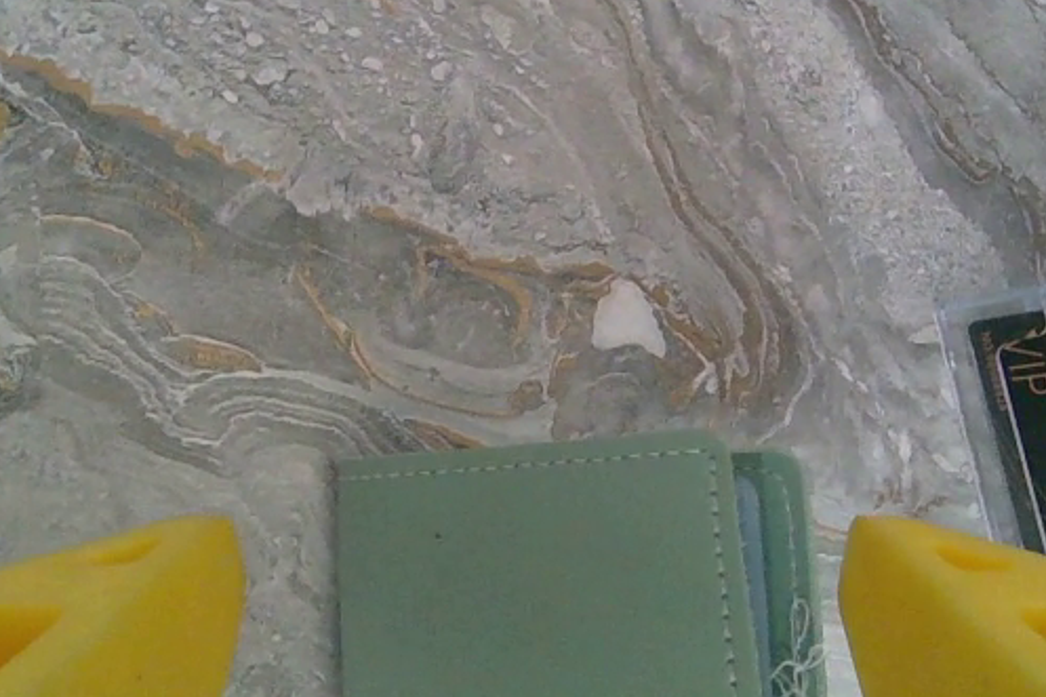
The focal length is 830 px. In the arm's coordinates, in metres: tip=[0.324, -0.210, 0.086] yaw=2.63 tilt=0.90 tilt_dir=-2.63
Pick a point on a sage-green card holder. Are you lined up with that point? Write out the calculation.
Sage-green card holder: at (546, 596)
Going straight down, the gripper lands at: (340, 537)
Error right in the image ≈ 0.023 m
Error up in the image ≈ -0.009 m
Image right, in the arm's axes = (cos(yaw), sin(yaw)) = (cos(2.63), sin(2.63)) = (-0.872, 0.490)
Image up, in the arm's axes = (-sin(yaw), cos(yaw)) = (-0.490, -0.872)
Move = error right × image right + error up × image up = 0.023 × (-0.872, 0.490) + (-0.009) × (-0.490, -0.872) = (-0.016, 0.019) m
Target = tip + move = (0.324, -0.210) + (-0.016, 0.019) = (0.308, -0.191) m
Distance to move = √((-0.016)² + 0.019²) = 0.025 m
Lined up (within 0.02 m)? 0.025 ≥ 0.02, so no
